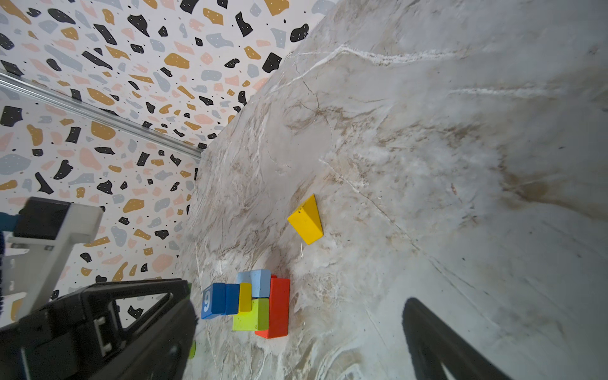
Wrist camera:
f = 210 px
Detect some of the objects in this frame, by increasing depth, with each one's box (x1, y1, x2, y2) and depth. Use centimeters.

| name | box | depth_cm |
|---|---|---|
| blue block | [201, 283, 226, 319] | 22.8 |
| small yellow block | [232, 298, 269, 331] | 23.5 |
| blue block | [224, 284, 240, 315] | 24.5 |
| small yellow block | [238, 283, 252, 313] | 24.8 |
| blue block | [237, 269, 271, 298] | 25.1 |
| small yellow block | [288, 194, 323, 245] | 25.7 |
| red block | [255, 277, 290, 339] | 25.9 |
| light blue block | [237, 271, 252, 284] | 28.0 |

